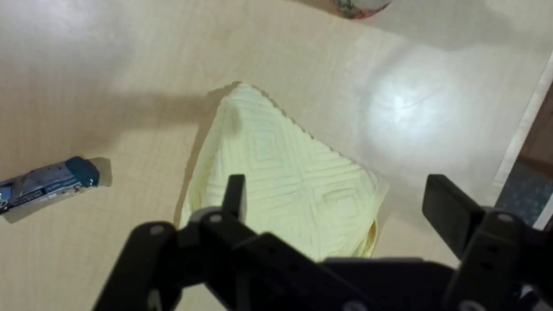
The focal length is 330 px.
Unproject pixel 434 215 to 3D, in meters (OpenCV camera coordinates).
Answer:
(0.072, 0.028, 0.152)

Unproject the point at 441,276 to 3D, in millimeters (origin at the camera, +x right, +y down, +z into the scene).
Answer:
(45, 33, 91)

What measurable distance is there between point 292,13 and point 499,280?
338mm

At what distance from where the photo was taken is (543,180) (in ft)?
2.681

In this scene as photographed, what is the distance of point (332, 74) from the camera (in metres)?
0.377

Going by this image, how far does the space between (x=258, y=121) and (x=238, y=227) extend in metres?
0.257

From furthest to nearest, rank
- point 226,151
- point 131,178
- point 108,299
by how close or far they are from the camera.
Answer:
point 131,178 > point 226,151 > point 108,299

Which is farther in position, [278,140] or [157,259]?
[278,140]

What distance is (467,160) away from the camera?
1.328 ft

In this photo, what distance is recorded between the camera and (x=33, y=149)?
0.380 m

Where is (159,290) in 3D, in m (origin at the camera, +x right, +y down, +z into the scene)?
(-0.032, 0.036, 0.089)

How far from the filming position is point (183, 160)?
0.391 m

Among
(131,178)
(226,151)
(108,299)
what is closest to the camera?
(108,299)

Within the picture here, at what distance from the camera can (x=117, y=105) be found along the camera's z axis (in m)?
0.374

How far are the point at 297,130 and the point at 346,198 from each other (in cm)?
9.8

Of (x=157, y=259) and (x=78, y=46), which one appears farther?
(x=78, y=46)

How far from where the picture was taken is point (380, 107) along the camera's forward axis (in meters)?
0.388

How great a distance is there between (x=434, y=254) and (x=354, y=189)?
0.498 feet

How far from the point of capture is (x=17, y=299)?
42.3 centimetres

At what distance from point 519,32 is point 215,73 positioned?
34.5 centimetres

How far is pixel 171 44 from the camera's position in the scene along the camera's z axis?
362 millimetres

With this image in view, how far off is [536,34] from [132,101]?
0.461 meters

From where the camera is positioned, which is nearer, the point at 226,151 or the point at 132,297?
the point at 132,297
